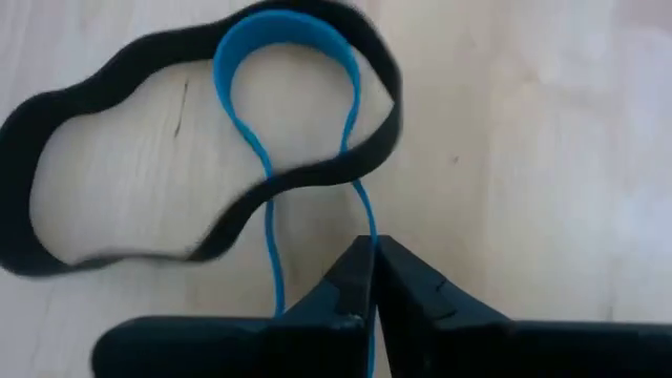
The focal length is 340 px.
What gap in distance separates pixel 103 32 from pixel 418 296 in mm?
143

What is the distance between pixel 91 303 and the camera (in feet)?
0.367

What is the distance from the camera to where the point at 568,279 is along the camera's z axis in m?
0.123

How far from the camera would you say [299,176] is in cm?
11.9

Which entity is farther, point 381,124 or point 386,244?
point 381,124

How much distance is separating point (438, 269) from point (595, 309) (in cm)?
6.0

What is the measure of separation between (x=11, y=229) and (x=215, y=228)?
66 mm

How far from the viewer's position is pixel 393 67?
0.426 ft

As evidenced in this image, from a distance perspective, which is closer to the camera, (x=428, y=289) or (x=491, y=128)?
(x=428, y=289)

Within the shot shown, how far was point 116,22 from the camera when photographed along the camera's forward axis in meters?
0.126

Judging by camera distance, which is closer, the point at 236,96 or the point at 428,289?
the point at 428,289

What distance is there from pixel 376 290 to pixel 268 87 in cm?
8.3

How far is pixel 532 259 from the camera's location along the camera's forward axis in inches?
4.86

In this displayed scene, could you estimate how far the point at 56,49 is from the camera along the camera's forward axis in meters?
0.123

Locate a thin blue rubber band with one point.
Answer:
(284, 63)

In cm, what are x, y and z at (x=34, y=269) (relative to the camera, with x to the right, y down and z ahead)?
(-10.1, 2.5, 11.1)

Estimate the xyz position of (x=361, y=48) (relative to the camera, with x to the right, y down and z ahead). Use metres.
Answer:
(0.009, -0.055, 0.130)

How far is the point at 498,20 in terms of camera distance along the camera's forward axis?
0.447ft

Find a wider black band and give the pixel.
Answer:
[200,158]
